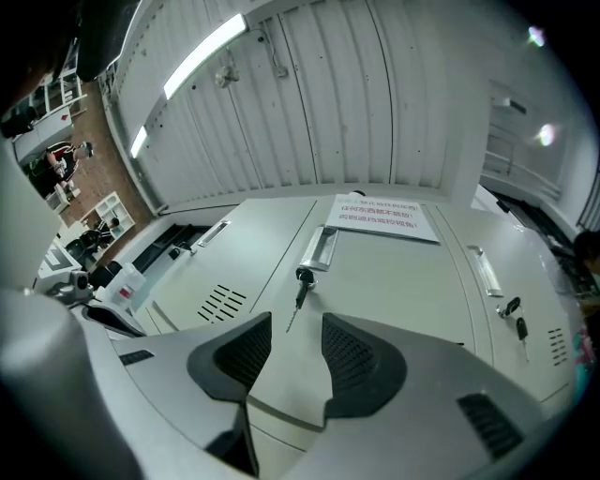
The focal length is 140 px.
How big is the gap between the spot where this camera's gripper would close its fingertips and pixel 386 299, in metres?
0.125

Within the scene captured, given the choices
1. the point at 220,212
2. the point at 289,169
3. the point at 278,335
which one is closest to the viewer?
the point at 278,335

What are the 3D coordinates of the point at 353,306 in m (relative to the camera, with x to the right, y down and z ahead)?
(0.069, 0.073, 0.151)

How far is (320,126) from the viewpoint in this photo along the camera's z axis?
105.6 cm

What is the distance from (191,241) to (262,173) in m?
1.945

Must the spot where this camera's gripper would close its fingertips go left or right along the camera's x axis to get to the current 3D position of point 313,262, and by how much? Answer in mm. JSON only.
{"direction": "right", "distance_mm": 35}

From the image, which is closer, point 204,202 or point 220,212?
point 220,212

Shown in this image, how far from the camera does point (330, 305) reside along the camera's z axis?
0.158 meters

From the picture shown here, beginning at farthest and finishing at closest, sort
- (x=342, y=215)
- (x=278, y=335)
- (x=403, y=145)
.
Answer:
(x=403, y=145) → (x=342, y=215) → (x=278, y=335)

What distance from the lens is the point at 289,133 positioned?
1.194m

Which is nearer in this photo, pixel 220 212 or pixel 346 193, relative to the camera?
pixel 346 193

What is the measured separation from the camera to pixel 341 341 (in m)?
0.079

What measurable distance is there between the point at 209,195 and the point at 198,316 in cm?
268.6

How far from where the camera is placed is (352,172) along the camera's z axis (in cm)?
124.4

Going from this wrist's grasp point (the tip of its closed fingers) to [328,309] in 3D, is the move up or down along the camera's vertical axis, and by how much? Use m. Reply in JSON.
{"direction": "down", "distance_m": 0.024}

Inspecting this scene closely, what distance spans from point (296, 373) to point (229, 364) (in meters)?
0.095

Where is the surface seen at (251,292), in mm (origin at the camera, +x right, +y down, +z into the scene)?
(-65, 75, 203)

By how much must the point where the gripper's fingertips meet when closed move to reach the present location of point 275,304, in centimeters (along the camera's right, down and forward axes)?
(-2.0, 2.9, 7.6)

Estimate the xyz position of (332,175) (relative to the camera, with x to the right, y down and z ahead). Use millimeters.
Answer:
(383, -699, 1344)

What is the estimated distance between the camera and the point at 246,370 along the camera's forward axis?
64 millimetres

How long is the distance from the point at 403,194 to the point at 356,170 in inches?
19.38

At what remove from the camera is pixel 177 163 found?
1977 millimetres

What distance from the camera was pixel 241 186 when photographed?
186.9 cm

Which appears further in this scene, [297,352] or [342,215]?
[342,215]

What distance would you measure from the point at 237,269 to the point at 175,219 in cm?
401.5

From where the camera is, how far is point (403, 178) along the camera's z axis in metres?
1.067

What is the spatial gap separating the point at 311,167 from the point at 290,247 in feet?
4.493
